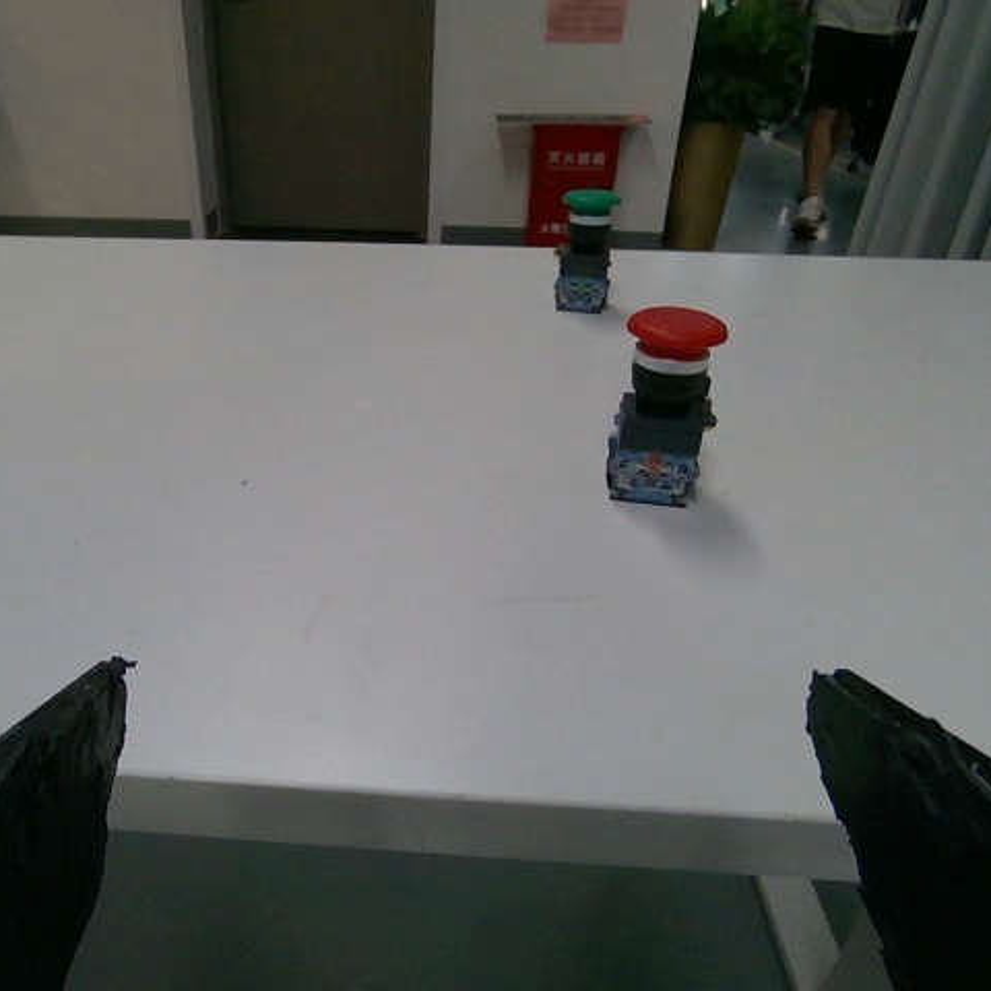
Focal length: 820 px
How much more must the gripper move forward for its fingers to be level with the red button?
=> Around 22.8 centimetres forward.
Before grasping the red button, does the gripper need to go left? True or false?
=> false
